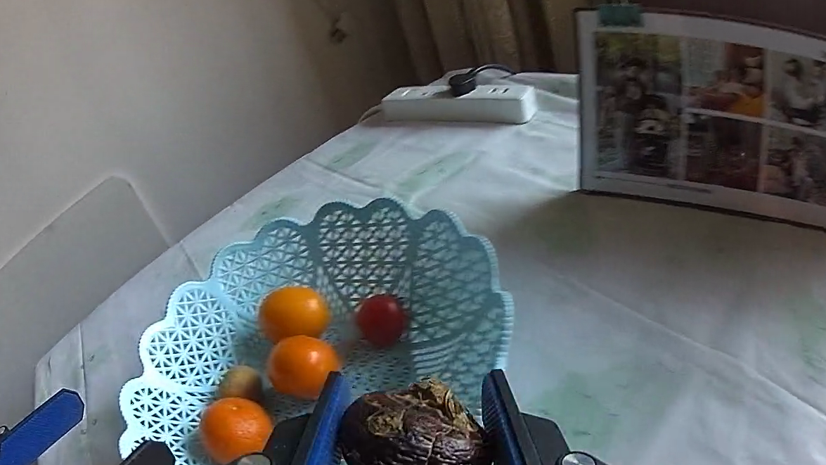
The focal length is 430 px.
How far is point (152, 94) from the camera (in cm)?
57.2
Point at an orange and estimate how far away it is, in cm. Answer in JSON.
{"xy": [234, 425], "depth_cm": 19.2}
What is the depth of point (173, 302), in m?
0.25
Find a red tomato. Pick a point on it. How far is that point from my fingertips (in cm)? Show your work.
Where the fingertips would meet: pixel (420, 391), depth: about 12.9 cm
Red tomato: pixel (382, 320), depth: about 24.1 cm
Forward = object depth - fingertip depth = 24.1 - 12.9 = 11.2 cm
Right of the fingertips: about -2.0 cm
Down from the fingertips: about -0.9 cm
Straight-line distance = sqrt(forward^2 + right^2 + down^2) = sqrt(11.2^2 + (-2.0)^2 + (-0.9)^2) = 11.4 cm
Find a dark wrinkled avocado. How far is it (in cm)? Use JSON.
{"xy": [413, 444], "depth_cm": 9.5}
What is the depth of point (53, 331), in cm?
56.9
